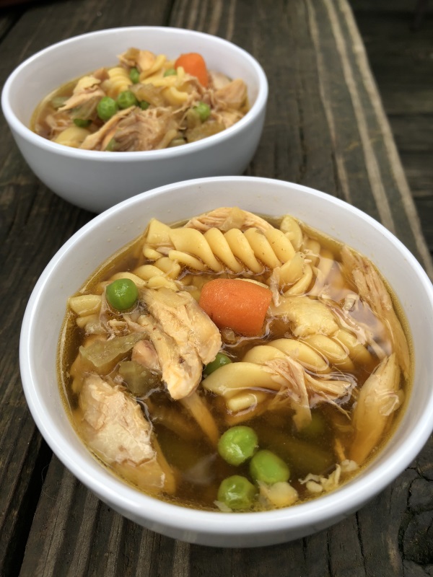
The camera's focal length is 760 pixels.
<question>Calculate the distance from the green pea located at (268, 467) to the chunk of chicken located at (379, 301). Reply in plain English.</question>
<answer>It comes to 63mm.</answer>
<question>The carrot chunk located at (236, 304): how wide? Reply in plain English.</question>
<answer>Probably around 14mm.</answer>
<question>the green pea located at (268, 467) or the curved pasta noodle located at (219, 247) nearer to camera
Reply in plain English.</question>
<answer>That would be the green pea.</answer>
